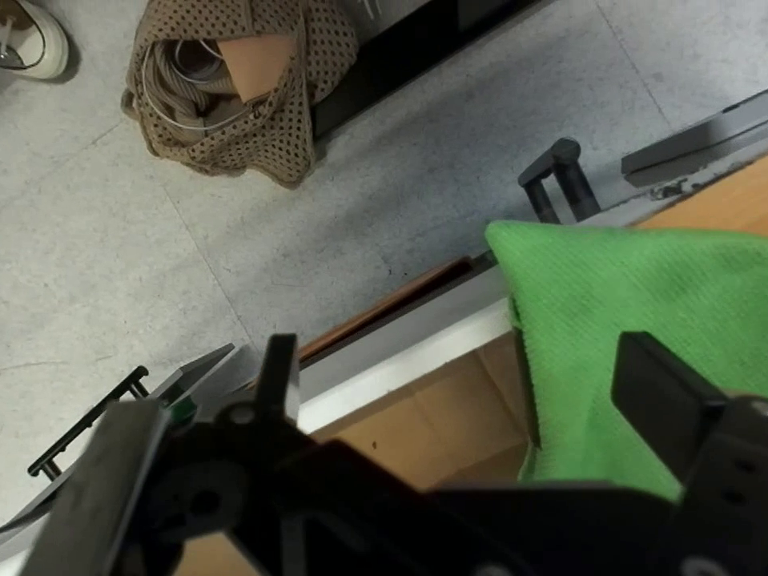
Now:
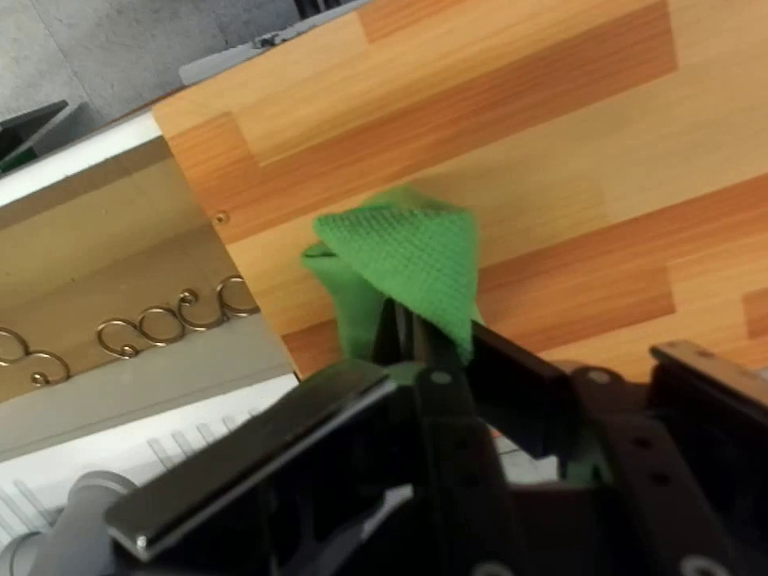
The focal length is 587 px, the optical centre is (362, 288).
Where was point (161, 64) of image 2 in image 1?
[324, 300]
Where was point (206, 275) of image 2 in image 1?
hidden
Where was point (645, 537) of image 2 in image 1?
on the gripper
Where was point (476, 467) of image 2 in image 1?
on the gripper
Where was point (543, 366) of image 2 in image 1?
on the gripper
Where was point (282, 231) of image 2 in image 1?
hidden
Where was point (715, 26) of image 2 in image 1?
out of view
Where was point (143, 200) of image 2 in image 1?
[425, 424]
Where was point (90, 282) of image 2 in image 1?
hidden
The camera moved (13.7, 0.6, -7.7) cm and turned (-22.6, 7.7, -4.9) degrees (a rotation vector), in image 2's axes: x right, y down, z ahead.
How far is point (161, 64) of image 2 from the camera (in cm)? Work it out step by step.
In image 1: (324, 300)
Lens distortion: small
With the camera's turn undone = (324, 300) rotated by (22.6, -7.7, 4.9) degrees = (246, 48)
Shift in x = 246 − 161 = 85 px
Pixels from centre = 246 − 362 = -116 px
Depth = (focal length × move right − pixels from centre × move ahead) / shift = (587 × 13.7 − (-116) × (-7.7)) / 85 = (8041.9 − 893.2) / 85 = 7148.7 / 85 = 84.1 cm
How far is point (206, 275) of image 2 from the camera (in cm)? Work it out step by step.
In image 1: hidden, so can't triangulate
Depth by eye ≈ 42.8 cm
